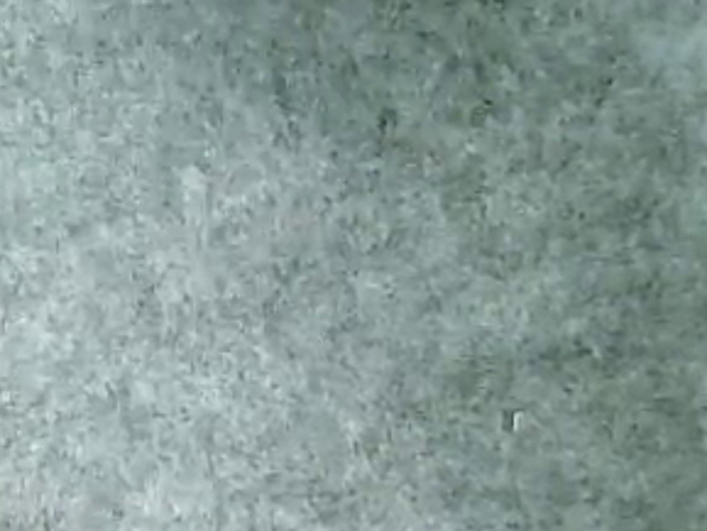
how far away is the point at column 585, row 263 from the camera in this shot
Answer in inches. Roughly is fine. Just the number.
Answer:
8
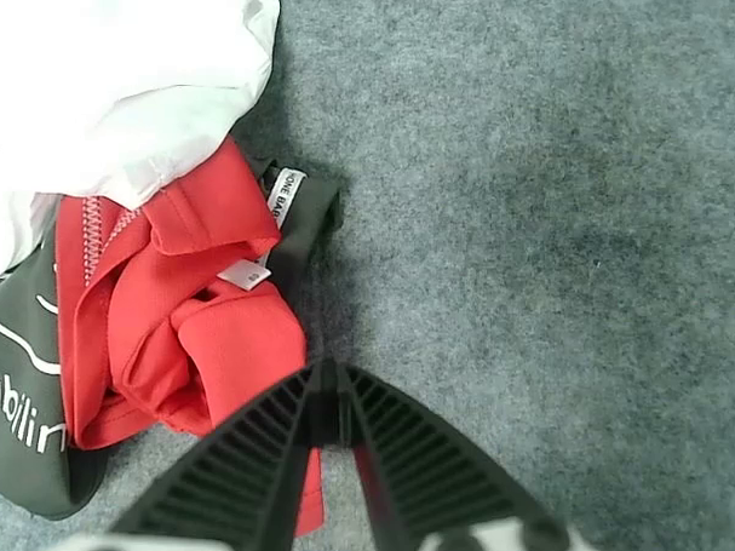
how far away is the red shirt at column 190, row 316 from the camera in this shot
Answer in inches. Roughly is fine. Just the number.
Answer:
7
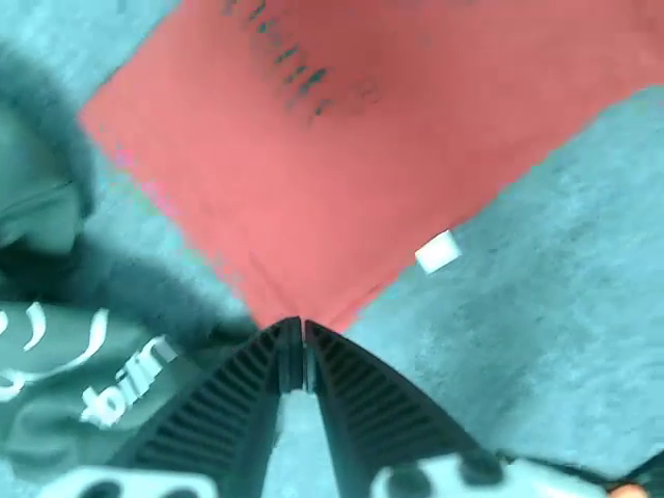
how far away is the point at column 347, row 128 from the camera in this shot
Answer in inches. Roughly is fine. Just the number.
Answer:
8
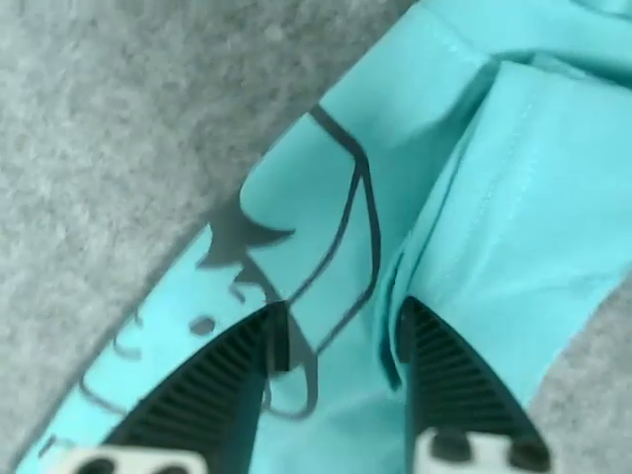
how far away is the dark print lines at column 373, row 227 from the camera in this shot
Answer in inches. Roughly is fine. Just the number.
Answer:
5
